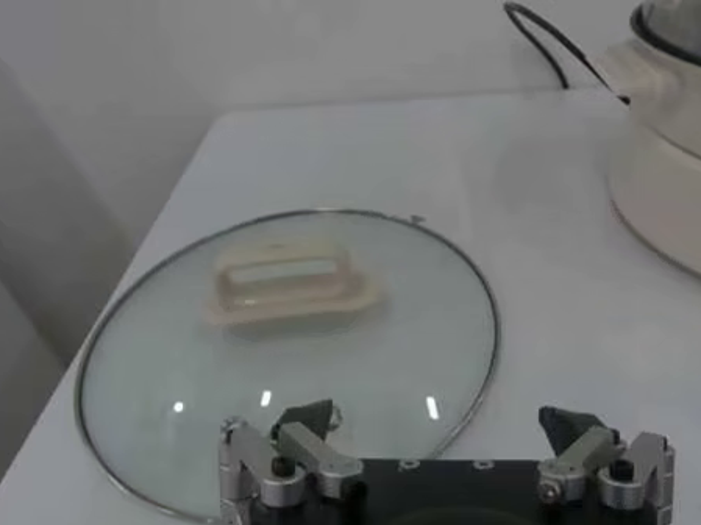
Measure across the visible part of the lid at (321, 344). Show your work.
Physical span: about 27.6 cm
Edge pixels: (78, 417), (490, 294)
Span in pixels = sqrt((490 - 78)^2 + (417 - 294)^2) = 430 px
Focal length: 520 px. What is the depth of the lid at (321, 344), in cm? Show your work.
Depth = focal length * physical span / span in pixels = 520 * 27.6 / 430 = 33.4 cm
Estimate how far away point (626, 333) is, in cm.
34.6
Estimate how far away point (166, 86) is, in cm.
62.2
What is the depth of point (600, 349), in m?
0.34
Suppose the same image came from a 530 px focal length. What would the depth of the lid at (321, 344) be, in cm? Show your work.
Depth = focal length * physical span / span in pixels = 530 * 27.6 / 430 = 34.0 cm
